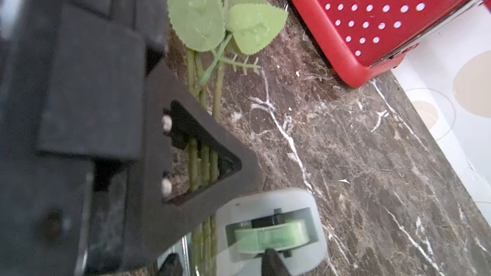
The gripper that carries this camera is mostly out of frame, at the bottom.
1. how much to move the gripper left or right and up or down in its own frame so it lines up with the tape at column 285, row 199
right 46 mm, then down 29 mm
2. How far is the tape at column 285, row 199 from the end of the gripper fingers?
87 mm
